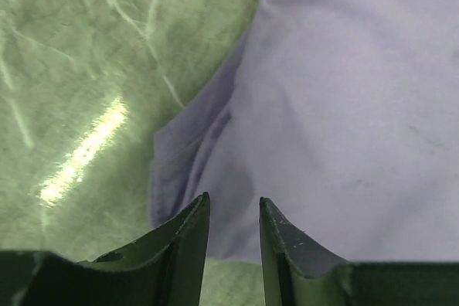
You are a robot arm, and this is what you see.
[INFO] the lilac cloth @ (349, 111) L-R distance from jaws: Right: 7 centimeters
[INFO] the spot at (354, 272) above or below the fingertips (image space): Below
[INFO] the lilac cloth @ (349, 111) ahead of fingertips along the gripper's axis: 6 centimeters
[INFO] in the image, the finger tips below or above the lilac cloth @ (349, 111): Below
